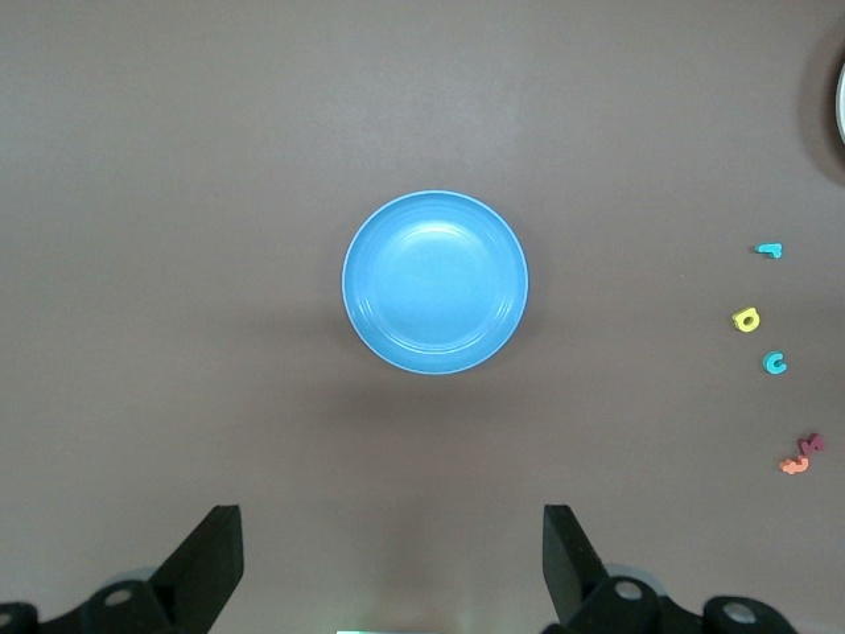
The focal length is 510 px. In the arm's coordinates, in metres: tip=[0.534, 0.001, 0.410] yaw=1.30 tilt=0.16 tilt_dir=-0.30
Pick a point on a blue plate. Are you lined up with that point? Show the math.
Blue plate: pixel (436, 271)
Spot straight below the gripper: (418, 286)
Gap right in the picture ≈ 0.019 m
Gap up in the picture ≈ 0.017 m
Picture right, in the arm's axes = (cos(yaw), sin(yaw)) = (cos(1.30), sin(1.30)) = (0.267, 0.964)
Picture up, in the arm's axes = (-sin(yaw), cos(yaw)) = (-0.964, 0.267)
Move = gap right × picture right + gap up × picture up = 0.019 × (0.267, 0.964) + 0.017 × (-0.964, 0.267) = (-0.011, 0.023) m
Target = tip + move = (0.534, 0.001) + (-0.011, 0.023) = (0.523, 0.024) m
Distance to move = √((-0.011)² + 0.023²) = 0.025 m
Lined up (within 0.02 m)? 0.025 ≥ 0.02, so no
